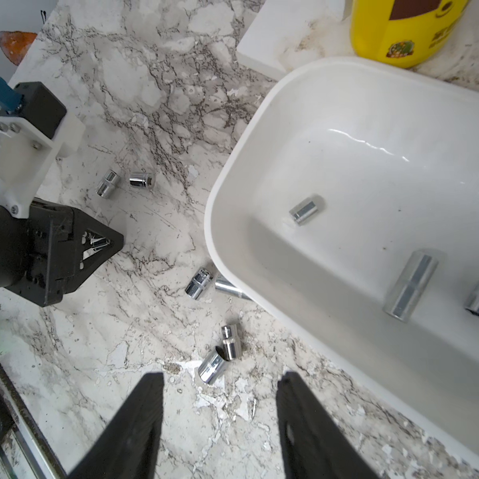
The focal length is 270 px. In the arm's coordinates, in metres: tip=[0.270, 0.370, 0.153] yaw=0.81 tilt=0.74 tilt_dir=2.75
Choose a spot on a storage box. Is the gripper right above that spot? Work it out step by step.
Storage box: at (211, 215)
Where the gripper would land: (266, 339)
Gap right in the picture ~ -0.027 m
Gap up in the picture ~ 0.085 m
Picture right, in the arm's axes = (cos(yaw), sin(yaw)) = (cos(0.81), sin(0.81)) = (0.689, 0.724)
Picture up, in the arm's axes = (-sin(yaw), cos(yaw)) = (-0.724, 0.689)
Move = gap right * picture right + gap up * picture up = -0.027 * (0.689, 0.724) + 0.085 * (-0.724, 0.689) = (-0.080, 0.039) m
Goal = tip + move = (0.270, 0.370) + (-0.080, 0.039) = (0.190, 0.409) m
Length of the move = sqrt((-0.080)**2 + 0.039**2) = 0.089 m
Lined up (within 0.02 m)? 0.089 >= 0.02, so no
